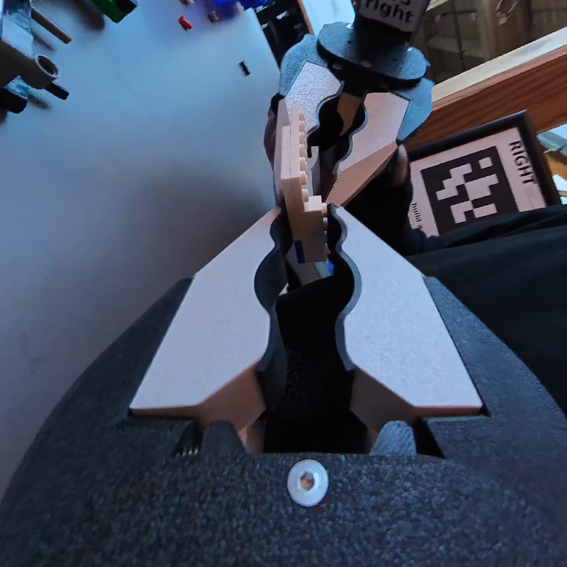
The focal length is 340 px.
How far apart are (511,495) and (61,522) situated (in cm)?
6.5

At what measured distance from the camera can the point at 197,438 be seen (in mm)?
68

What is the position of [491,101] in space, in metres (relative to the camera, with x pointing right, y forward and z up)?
(0.485, 0.702, 0.426)

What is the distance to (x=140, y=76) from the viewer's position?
192 mm

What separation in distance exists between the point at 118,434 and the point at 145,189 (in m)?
0.133

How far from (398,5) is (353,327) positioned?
0.716 ft

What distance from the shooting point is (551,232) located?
29.5 centimetres

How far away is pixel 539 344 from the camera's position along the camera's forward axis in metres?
0.229

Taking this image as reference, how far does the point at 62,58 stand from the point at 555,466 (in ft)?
0.682

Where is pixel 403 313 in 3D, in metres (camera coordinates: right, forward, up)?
(0.030, 0.083, -0.007)

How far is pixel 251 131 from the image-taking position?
0.345 metres

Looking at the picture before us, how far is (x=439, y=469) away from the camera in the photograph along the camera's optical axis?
5.3 centimetres

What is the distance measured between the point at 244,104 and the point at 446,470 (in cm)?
37.7

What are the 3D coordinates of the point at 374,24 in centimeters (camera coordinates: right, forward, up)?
(6.1, 20.5, 17.5)

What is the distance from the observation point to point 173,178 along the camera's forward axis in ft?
0.635

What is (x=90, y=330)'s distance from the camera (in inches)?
4.91

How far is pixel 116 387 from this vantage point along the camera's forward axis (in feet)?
0.239

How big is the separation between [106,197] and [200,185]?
80 millimetres
